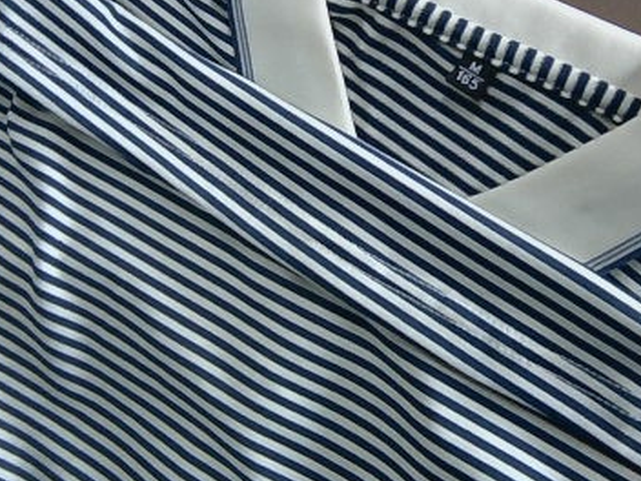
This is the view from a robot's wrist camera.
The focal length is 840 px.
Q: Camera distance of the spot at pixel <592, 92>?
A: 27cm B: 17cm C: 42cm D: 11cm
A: A: 27cm
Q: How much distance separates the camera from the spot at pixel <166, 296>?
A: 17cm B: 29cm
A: B: 29cm
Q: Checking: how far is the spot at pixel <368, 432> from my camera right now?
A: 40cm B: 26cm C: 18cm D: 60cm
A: B: 26cm
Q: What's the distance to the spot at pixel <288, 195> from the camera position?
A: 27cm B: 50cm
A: A: 27cm
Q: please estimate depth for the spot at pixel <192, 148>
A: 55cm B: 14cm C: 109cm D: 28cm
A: D: 28cm
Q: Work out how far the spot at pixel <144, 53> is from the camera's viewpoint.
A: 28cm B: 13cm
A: A: 28cm
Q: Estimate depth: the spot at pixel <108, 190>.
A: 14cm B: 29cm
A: B: 29cm
